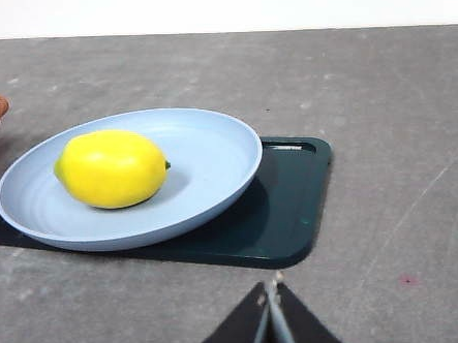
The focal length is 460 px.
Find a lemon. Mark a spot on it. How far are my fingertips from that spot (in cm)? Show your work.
Where the fingertips would meet: at (273, 316), depth ≈ 12.3 cm
Lemon: at (111, 168), depth ≈ 31.6 cm
Forward = object depth − fingertip depth = 31.6 − 12.3 = 19.3 cm
Right of the fingertips ≈ -10.8 cm
Down from the fingertips ≈ -5.4 cm
Total distance = √(forward² + right² + down²) = √(19.3² + (-10.8)² + (-5.4)²) = 22.8 cm
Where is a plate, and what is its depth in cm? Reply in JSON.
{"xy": [212, 149], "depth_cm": 40.0}
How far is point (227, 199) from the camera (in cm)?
30.9
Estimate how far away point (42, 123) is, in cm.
50.9
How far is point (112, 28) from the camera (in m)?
0.77
